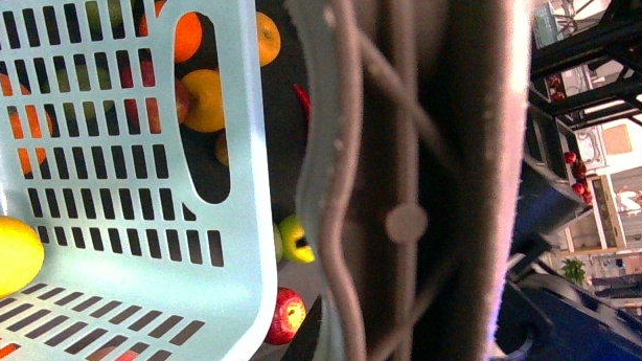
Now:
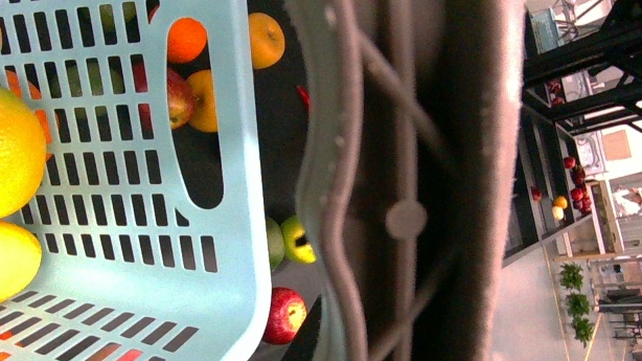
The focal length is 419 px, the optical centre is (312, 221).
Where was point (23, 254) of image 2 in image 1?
[23, 258]
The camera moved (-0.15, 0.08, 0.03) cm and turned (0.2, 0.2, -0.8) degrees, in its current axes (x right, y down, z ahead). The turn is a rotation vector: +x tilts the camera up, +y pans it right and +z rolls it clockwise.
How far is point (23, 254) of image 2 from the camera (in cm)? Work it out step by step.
Match in image 1: (23, 258)
Lens distortion: small
Corrected for the turn = (23, 258) rotated by (-0.2, -0.2, 0.8) degrees = (20, 256)
Shift in x = 20 - 23 = -3 px, too small to triangulate
Estimated depth ~ 26.6 cm
